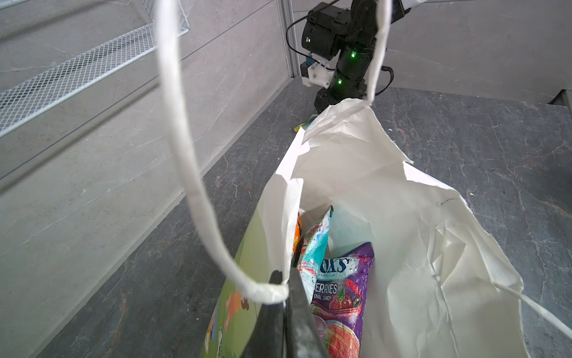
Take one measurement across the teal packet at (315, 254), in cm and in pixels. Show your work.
Actual size ≈ 2.8 cm
Edges: (301, 250), (324, 257)
Apparent size = √((324 - 301)² + (257 - 250)²) = 24 px
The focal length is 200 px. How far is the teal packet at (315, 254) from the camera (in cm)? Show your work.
Depth = focal length · actual size / apparent size = 200 · 2.8 / 24 = 23.3 cm
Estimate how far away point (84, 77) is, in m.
0.258
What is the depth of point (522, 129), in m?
0.427
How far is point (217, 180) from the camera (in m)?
0.509
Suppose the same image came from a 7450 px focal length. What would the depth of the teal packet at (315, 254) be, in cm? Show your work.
Depth = focal length · actual size / apparent size = 7450 · 2.8 / 24 = 869.2 cm
